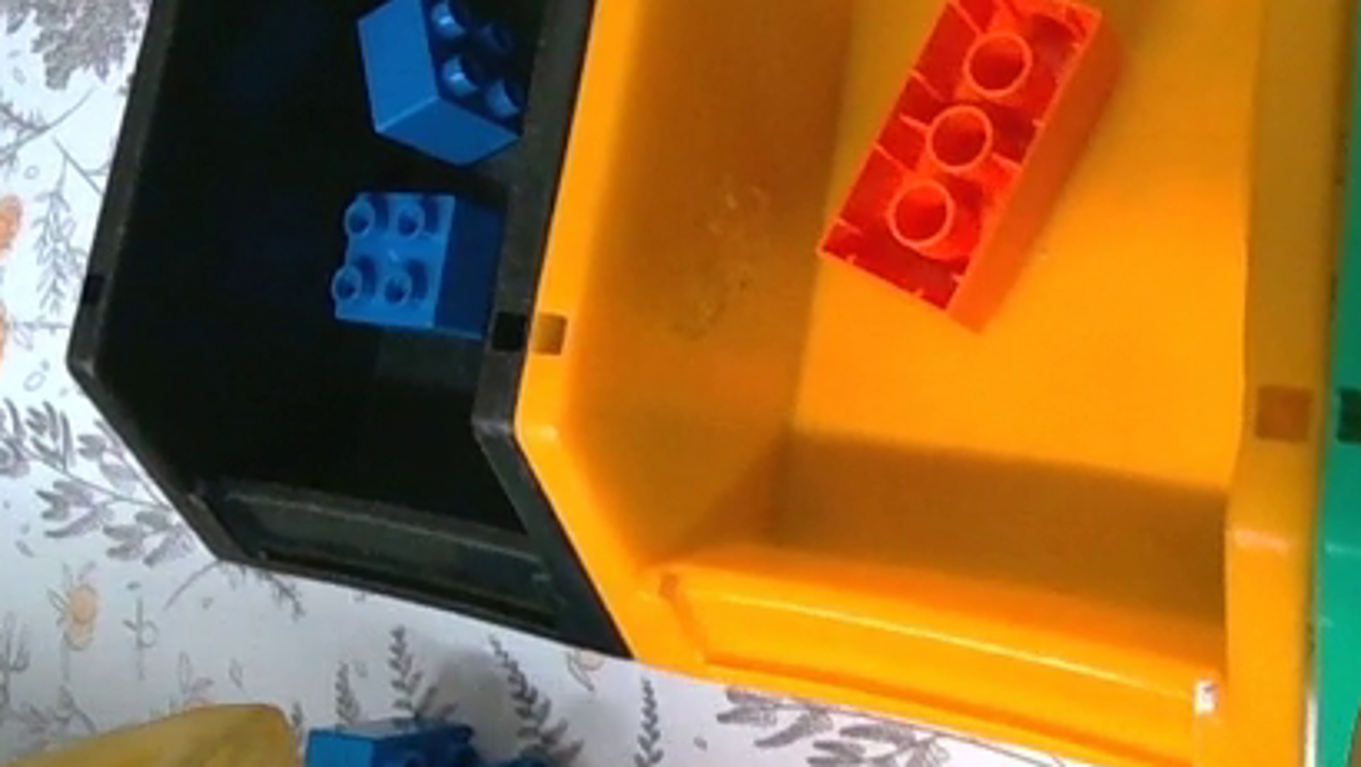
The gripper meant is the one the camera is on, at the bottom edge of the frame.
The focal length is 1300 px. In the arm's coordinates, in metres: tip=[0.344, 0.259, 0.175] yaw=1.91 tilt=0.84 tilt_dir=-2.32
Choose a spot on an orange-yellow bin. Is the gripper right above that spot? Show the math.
Orange-yellow bin: at (1024, 529)
Going straight down, the gripper lands at: (1170, 694)
Offset right in the picture ~ -0.034 m
Offset up in the picture ~ 0.028 m
Picture right, in the arm's axes = (cos(yaw), sin(yaw)) = (cos(1.91), sin(1.91)) = (-0.333, 0.943)
Picture up, in the arm's axes = (-sin(yaw), cos(yaw)) = (-0.943, -0.333)
Move = offset right * picture right + offset up * picture up = -0.034 * (-0.333, 0.943) + 0.028 * (-0.943, -0.333) = (-0.015, -0.041) m
Target = tip + move = (0.344, 0.259) + (-0.015, -0.041) = (0.329, 0.218) m
Distance to move = sqrt((-0.015)**2 + (-0.041)**2) = 0.044 m
Lined up (within 0.02 m)? 0.044 >= 0.02, so no
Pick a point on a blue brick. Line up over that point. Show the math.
Blue brick: at (443, 84)
Going straight down, the gripper lands at: (1170, 694)
Offset right in the picture ~ -0.156 m
Offset up in the picture ~ 0.134 m
Picture right, in the arm's axes = (cos(yaw), sin(yaw)) = (cos(1.91), sin(1.91)) = (-0.333, 0.943)
Picture up, in the arm's axes = (-sin(yaw), cos(yaw)) = (-0.943, -0.333)
Move = offset right * picture right + offset up * picture up = -0.156 * (-0.333, 0.943) + 0.134 * (-0.943, -0.333) = (-0.074, -0.192) m
Target = tip + move = (0.344, 0.259) + (-0.074, -0.192) = (0.270, 0.067) m
Distance to move = sqrt((-0.074)**2 + (-0.192)**2) = 0.206 m
Lined up to begin with (within 0.02 m)? 0.206 >= 0.02, so no
